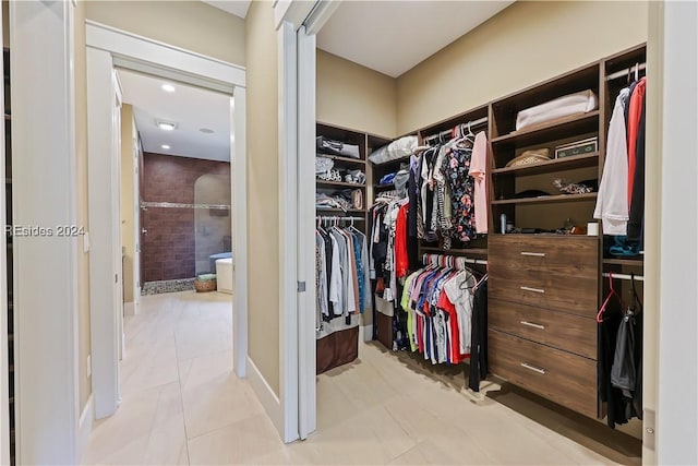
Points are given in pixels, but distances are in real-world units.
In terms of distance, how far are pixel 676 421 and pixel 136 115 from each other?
4904mm

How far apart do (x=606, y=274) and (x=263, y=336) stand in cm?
196

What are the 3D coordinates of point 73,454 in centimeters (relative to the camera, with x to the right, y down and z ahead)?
(-124, 100, 133)

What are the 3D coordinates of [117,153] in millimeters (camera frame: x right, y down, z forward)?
(-1776, -610, 2258)

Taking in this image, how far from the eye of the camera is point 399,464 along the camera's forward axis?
1.42 metres

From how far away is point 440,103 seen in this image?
2.57 metres

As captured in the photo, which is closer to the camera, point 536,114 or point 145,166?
point 536,114

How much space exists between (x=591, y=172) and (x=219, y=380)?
2847 mm

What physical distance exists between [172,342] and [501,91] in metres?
3.58

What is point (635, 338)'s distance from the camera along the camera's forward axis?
142 centimetres

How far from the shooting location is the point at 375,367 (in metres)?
2.40

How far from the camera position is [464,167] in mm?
2104

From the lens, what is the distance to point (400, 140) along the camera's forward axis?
267cm

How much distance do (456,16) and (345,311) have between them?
2.32m

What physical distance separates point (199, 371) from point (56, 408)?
1.06 meters

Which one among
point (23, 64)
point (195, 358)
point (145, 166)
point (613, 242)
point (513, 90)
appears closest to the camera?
point (23, 64)

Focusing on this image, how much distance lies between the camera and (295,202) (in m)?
1.54

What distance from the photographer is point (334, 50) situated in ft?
8.51

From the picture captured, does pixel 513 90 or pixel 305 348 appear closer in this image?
pixel 305 348

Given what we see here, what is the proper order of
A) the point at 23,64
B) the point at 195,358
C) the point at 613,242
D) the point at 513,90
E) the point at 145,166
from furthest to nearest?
the point at 145,166
the point at 195,358
the point at 513,90
the point at 613,242
the point at 23,64

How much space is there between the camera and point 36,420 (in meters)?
1.26

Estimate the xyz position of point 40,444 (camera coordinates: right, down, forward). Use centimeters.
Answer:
(-133, 91, 127)
